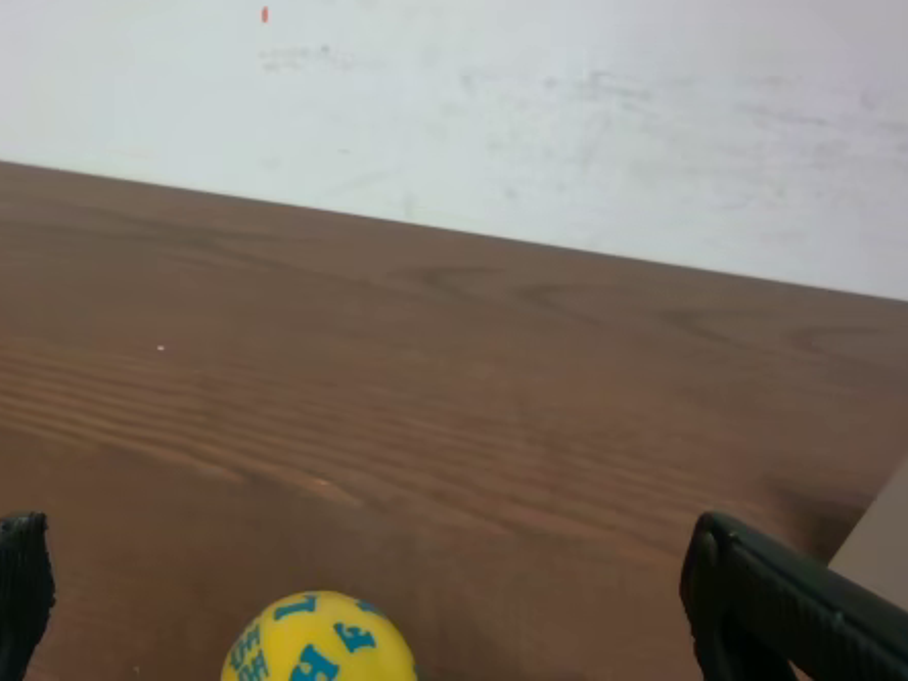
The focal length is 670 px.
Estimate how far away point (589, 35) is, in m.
0.51
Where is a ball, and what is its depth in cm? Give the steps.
Position in the image: (320, 639)
Endpoints: (242, 636), (399, 636)
Size in the image = 399 − 242 = 157 px
Real size ≈ 4.8 cm
Distance from the camera = focal length × real size / size in the image = 670 × 4.8 / 157 = 20.5 cm
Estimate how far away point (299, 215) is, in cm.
61.5
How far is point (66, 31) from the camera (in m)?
0.59
